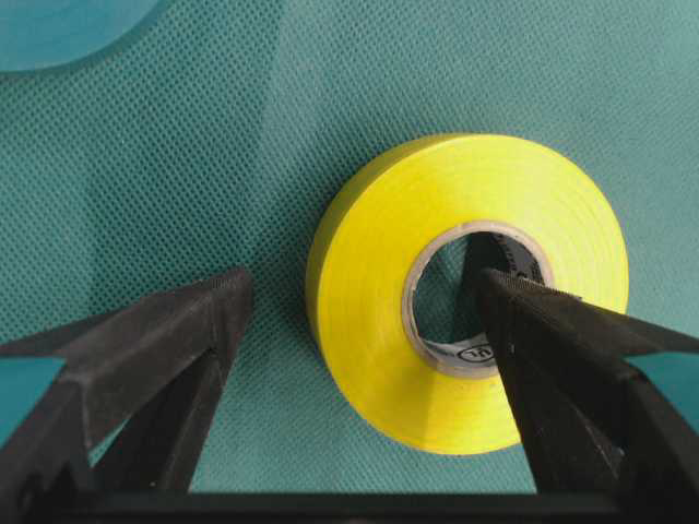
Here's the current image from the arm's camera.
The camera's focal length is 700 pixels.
What's the range from the camera to the spot at (323,203) (cm)? Format: JSON
Answer:
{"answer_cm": 16}
Is the camera closer to the spot at (69,149) than to the spot at (507,471)? Format: JSON
Answer:
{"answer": true}
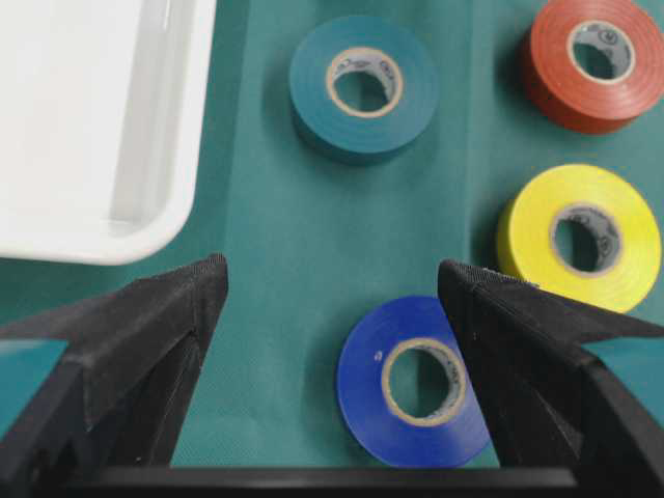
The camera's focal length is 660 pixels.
What's the range from the camera to the spot at (79,121) (cm)? Format: JSON
Answer:
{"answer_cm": 31}
Is the camera closer to the spot at (267,410) than to the spot at (197,361)? Format: JSON
Answer:
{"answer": false}
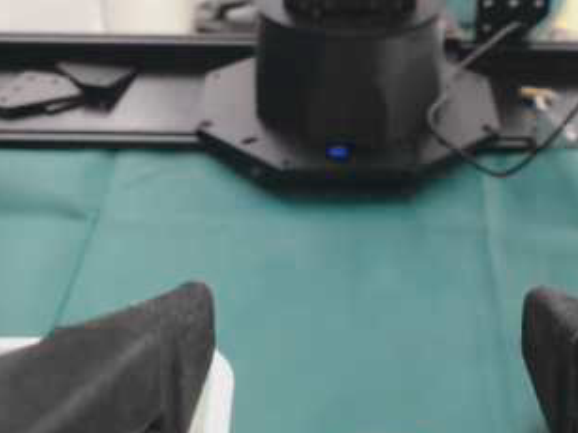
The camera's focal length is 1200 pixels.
What's the range from the camera to the spot at (32,420) (cm)? Format: JSON
Answer:
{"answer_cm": 11}
